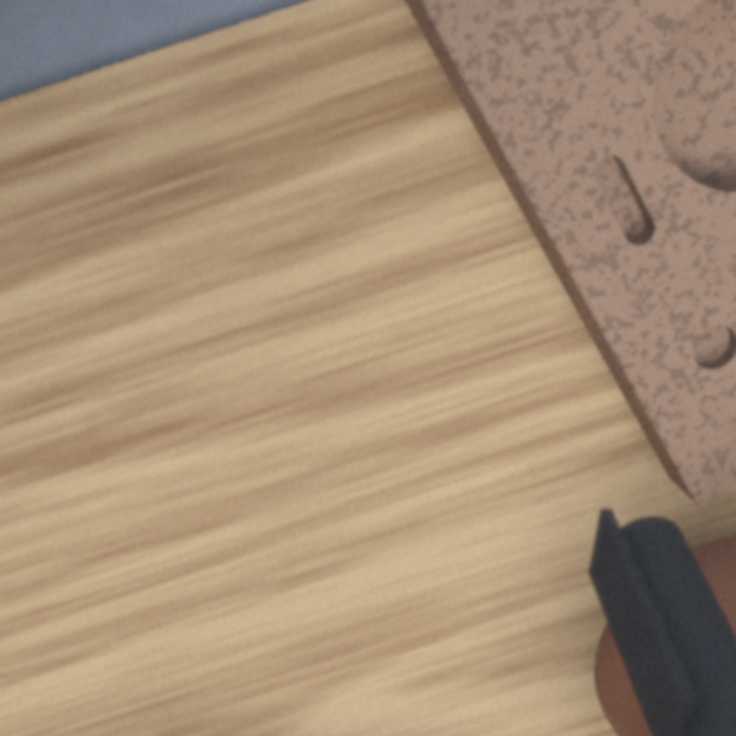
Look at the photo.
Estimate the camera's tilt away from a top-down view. about 23 deg
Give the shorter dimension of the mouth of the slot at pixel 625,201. about 0.3 in
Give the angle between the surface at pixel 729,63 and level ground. about 0 deg
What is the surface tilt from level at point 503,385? about 0 deg
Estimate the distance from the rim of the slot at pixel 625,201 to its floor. about 0.2 in
